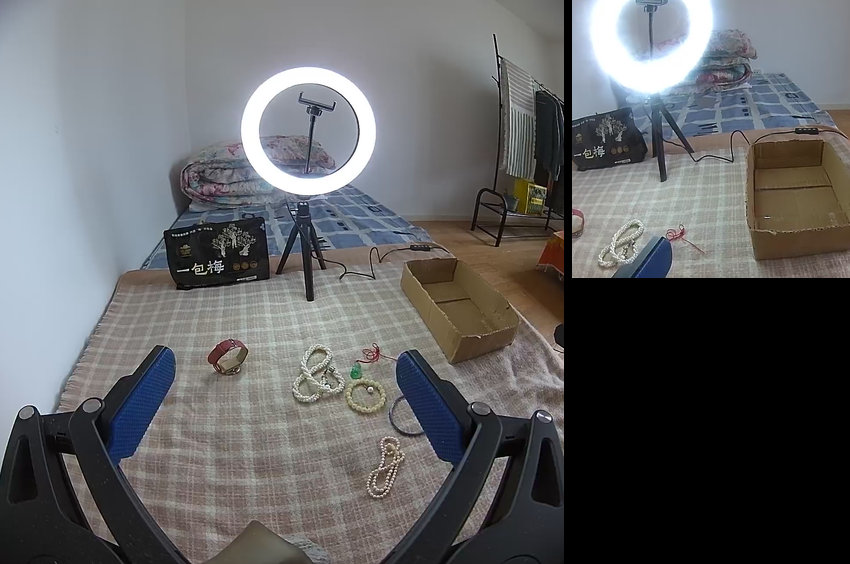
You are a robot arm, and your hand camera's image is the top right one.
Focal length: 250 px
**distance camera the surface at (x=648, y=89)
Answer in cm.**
55.8 centimetres

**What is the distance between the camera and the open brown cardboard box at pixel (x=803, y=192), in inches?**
17.3 inches

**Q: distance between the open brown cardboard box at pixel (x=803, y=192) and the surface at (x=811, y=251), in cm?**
15.7 centimetres

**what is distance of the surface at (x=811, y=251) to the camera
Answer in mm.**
300 millimetres

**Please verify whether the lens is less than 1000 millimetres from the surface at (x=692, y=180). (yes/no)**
yes

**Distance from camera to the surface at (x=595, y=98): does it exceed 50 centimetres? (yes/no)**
yes

